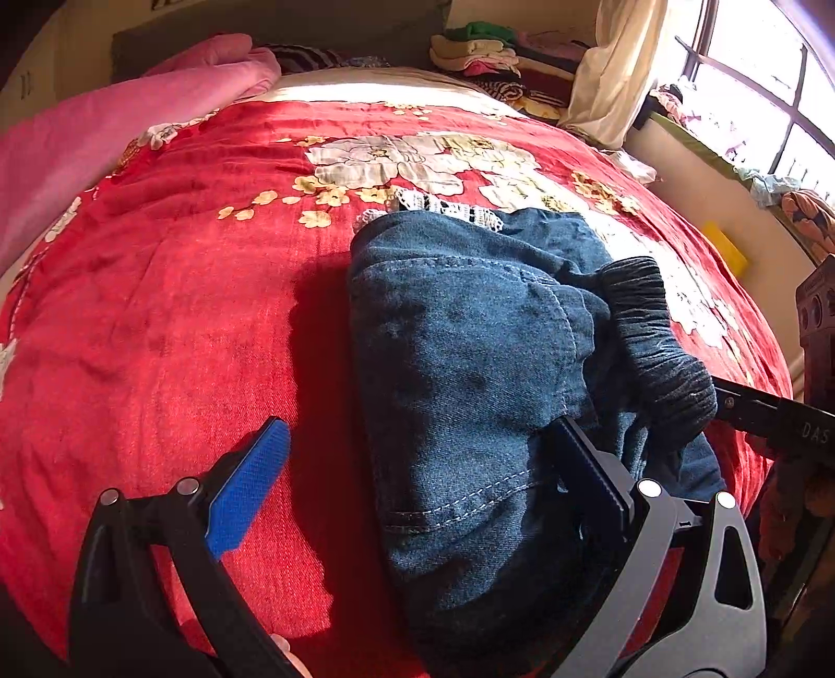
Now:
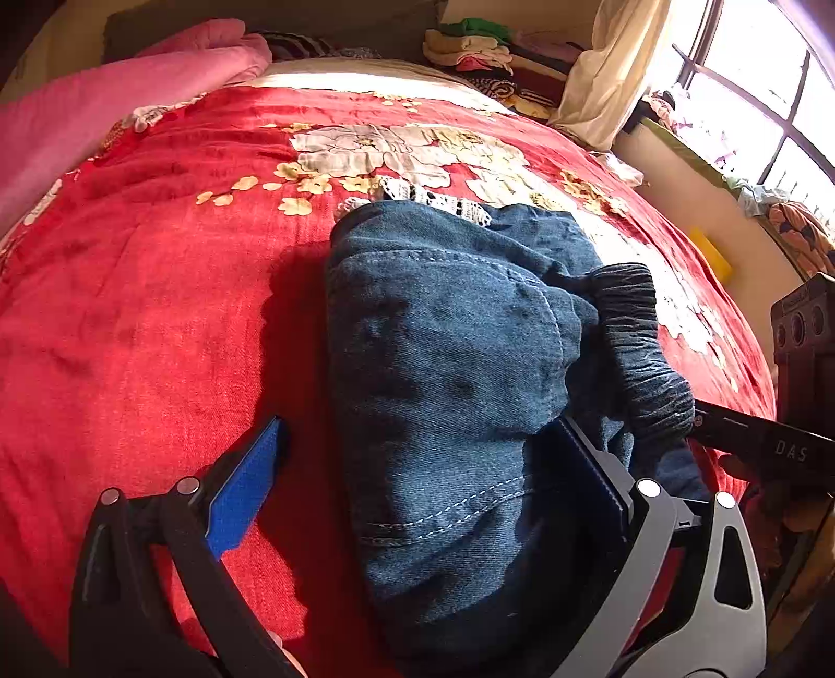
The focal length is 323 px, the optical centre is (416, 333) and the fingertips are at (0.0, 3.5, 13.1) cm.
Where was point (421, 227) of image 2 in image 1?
[436, 235]
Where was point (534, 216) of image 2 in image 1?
[544, 218]
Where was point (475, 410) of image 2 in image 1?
[487, 403]
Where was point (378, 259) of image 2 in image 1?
[396, 267]
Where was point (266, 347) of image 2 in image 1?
[293, 351]
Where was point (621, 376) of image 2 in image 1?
[633, 365]
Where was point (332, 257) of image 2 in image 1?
[353, 266]
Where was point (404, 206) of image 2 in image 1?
[419, 216]
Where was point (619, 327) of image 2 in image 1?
[630, 319]
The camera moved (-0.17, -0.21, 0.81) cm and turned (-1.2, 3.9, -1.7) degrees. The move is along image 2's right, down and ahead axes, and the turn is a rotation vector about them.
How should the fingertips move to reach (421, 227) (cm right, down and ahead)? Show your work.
In image 1: (436, 235)
Lens distortion: small
With the camera's turn undone = (436, 235) rotated by (1.2, -3.9, 1.7) degrees = (417, 228)
Shift in x = 417 - 421 = -4 px, too small to triangulate
Depth by eye ≈ 13.0 cm
Right of the camera = (x - centre x) · depth / focal length = (421 - 416) · 13.0 / 323 = 0.2 cm
Down from the camera = (y - centre y) · depth / focal length = (227 - 333) · 13.0 / 323 = -4.3 cm
From the fingertips = (right, down, depth) - fingertips = (0.2, -4.3, 13.0) - (0.0, 3.5, 13.1) = (0.2, -7.8, -0.1) cm
Between the fingers? no
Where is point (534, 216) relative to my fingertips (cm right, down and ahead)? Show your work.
In image 1: (544, 218)
Lens distortion: too large to triangulate
Depth by eye ≈ 18.6 cm
Right of the camera ≈ 7.5 cm
Down from the camera ≈ -7.4 cm
From the fingertips = (right, down, depth) - fingertips = (7.5, -7.4, 18.6) - (0.0, 3.5, 13.1) = (7.5, -10.9, 5.5) cm
Between the fingers? no
